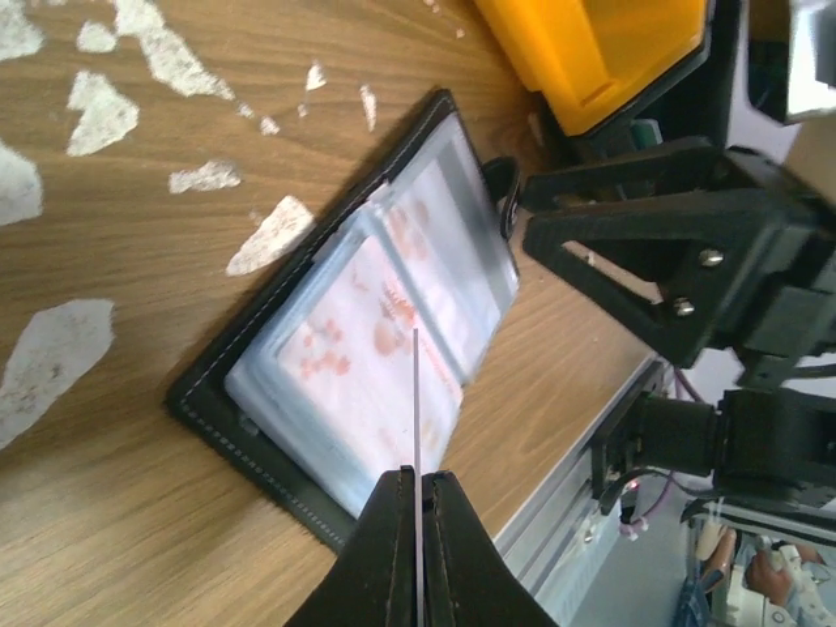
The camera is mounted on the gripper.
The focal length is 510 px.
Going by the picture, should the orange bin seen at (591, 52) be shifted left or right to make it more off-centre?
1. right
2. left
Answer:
1
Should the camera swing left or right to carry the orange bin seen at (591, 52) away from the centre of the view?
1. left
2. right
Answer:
1
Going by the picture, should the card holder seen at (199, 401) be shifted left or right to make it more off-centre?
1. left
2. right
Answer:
1
